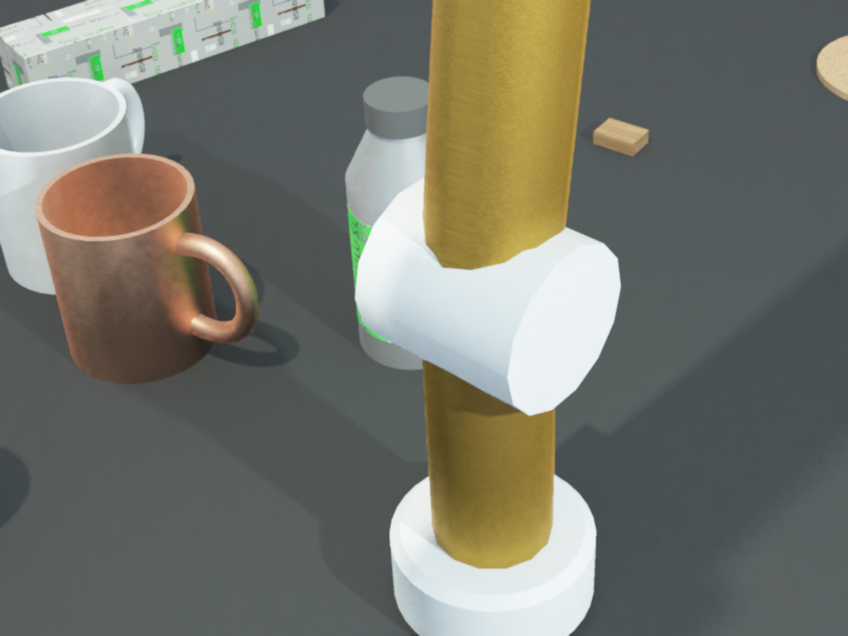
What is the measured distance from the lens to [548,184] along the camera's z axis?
0.42 meters

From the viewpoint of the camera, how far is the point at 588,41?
0.90 m

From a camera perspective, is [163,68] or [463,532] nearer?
[463,532]

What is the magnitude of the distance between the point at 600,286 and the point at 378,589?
6.65 inches

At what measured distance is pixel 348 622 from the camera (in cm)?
53.9

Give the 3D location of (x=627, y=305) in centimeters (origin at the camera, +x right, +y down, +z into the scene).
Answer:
(9.8, -0.6, 68.5)

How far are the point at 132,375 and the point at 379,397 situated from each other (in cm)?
11.4

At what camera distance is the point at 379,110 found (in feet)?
1.92

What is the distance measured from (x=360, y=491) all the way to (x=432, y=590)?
0.310 ft

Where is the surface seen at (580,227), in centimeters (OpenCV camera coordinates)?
(8.1, -4.7, 73.8)

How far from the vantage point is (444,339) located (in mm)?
441

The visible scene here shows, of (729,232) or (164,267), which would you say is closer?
(164,267)

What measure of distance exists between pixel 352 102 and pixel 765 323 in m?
0.30

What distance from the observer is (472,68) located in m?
0.40

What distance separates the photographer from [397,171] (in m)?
0.60

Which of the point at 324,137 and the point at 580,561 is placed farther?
the point at 324,137

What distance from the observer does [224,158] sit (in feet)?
2.65
